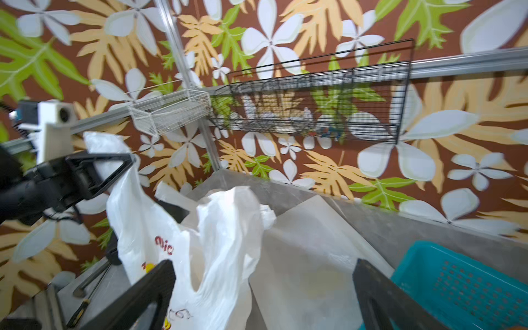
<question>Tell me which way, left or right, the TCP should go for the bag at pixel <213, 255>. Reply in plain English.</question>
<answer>From the hand's current position, the bag at pixel <213, 255> is to the left.</answer>
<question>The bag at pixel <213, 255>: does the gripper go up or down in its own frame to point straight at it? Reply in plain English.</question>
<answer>In the end effector's frame, pointing straight at the bag at pixel <213, 255> requires the gripper to move down.</answer>
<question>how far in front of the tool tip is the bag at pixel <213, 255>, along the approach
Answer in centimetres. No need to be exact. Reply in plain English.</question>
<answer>For the fingertips to be even with the bag at pixel <213, 255>, the arm must advance 6cm.</answer>
